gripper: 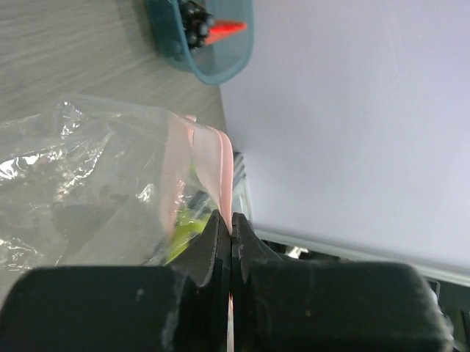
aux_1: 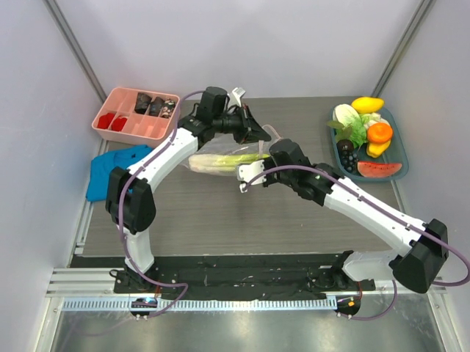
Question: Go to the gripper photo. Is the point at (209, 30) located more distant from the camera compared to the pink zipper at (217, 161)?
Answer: yep

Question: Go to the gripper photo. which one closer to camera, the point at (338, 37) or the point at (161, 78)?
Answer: the point at (161, 78)

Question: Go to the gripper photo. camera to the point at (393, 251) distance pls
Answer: about 78.8 cm

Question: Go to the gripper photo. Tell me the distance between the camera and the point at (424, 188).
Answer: about 64.8 cm

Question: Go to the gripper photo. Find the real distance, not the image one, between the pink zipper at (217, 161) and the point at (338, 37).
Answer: about 51.8 cm

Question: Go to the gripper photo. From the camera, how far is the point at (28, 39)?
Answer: about 28.5 cm

